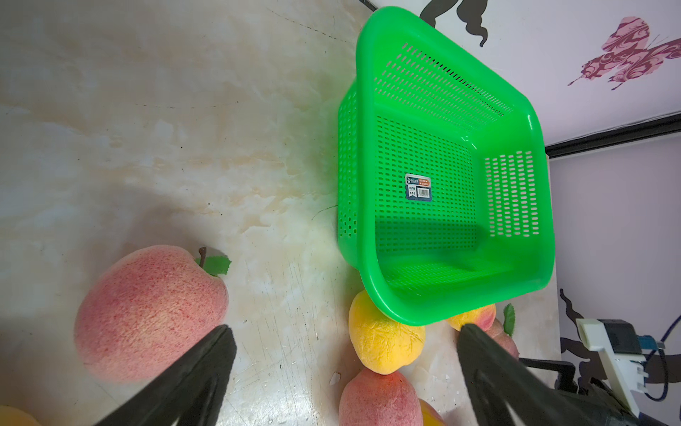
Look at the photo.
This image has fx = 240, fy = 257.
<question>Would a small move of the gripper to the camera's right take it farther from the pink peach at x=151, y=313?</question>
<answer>Yes.</answer>
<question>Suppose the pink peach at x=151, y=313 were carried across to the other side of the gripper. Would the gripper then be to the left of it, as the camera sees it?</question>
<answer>Yes.</answer>
